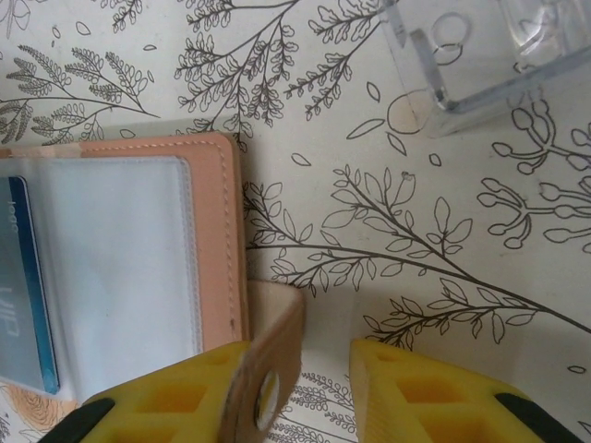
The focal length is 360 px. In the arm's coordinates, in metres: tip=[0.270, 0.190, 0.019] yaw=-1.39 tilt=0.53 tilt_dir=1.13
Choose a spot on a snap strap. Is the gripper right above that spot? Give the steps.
Snap strap: at (278, 337)
Going straight down, the gripper lands at: (306, 354)
Offset right in the image: about -0.001 m
Offset up in the image: about 0.010 m
Image right, in the arm's axes = (cos(yaw), sin(yaw)) = (cos(-1.39), sin(-1.39)) = (0.180, -0.984)
Image up, in the arm's axes = (-sin(yaw), cos(yaw)) = (0.984, 0.180)
Move = offset right * image right + offset up * image up = -0.001 * (0.180, -0.984) + 0.010 * (0.984, 0.180) = (0.010, 0.003) m
New position = tip + move = (0.270, 0.190) + (0.010, 0.003) = (0.280, 0.193) m
Length of the move = sqrt(0.010^2 + 0.003^2) = 0.010 m
Lined up (within 0.02 m)? 0.010 < 0.02, so yes
